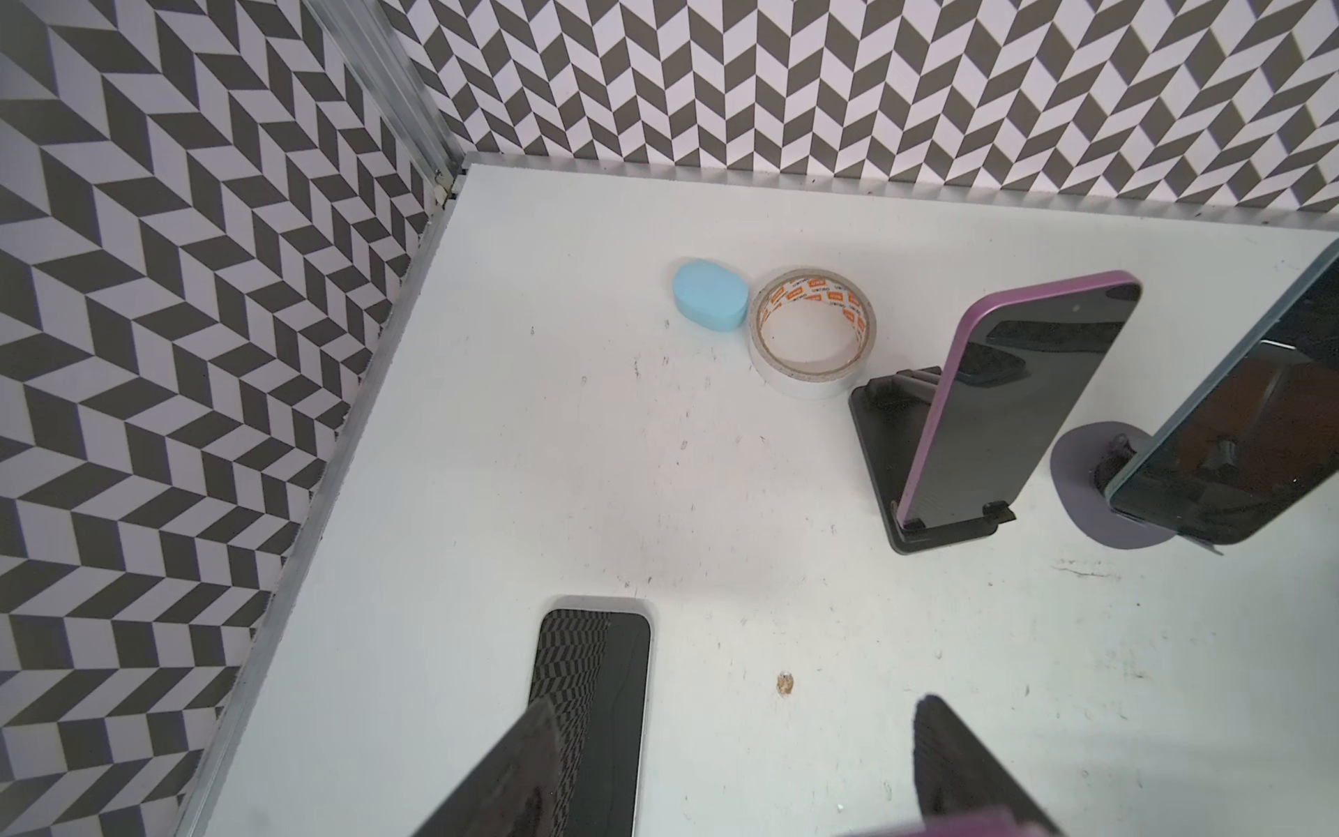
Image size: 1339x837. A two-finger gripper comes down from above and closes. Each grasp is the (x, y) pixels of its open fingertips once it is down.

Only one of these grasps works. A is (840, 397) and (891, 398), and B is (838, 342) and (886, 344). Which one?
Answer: B

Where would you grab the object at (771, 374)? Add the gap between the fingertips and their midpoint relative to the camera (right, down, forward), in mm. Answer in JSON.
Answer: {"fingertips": [[729, 352], [782, 349]], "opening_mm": 41, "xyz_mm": [28, -75, 358]}

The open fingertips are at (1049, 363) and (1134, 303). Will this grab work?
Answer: No

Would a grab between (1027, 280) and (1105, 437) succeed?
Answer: Yes

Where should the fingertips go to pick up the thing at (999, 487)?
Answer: [[926, 371], [1133, 344]]

